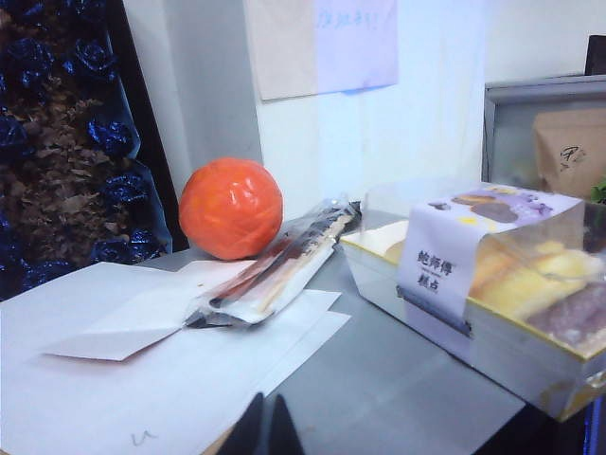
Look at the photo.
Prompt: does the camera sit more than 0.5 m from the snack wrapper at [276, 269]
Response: Nope

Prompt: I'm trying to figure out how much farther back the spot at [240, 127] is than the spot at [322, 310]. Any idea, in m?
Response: 0.332 m

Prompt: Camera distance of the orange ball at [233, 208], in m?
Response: 0.293 m

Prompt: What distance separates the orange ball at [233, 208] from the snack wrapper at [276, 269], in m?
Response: 0.052 m

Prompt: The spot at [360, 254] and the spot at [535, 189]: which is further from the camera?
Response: The spot at [535, 189]

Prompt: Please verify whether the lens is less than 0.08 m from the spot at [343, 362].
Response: Nope

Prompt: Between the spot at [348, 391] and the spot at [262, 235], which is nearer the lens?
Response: The spot at [348, 391]

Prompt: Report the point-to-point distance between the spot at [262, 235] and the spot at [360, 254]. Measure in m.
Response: 0.100 m

